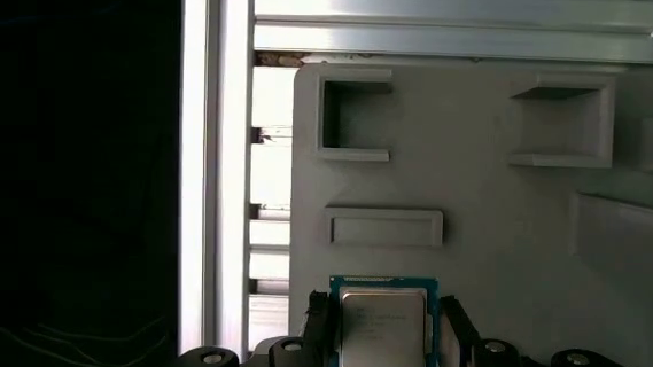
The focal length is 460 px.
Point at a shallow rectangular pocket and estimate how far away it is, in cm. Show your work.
Pixel: (385, 226)
Endpoints: (327, 225), (443, 229)
Size in pixels = √((443 − 327)² + (229 − 225)²) = 116 px
Actual size ≈ 5.6 cm
Distance from the camera = focal length × actual size ÷ size in pixels = 460 × 5.6 ÷ 116 = 22.2 cm
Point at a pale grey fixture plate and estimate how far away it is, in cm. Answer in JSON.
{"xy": [482, 232], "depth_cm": 23.0}
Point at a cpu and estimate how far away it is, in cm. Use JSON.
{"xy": [385, 332], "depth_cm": 15.6}
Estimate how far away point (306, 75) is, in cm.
22.8
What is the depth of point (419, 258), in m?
0.231
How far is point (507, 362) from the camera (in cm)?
10.2
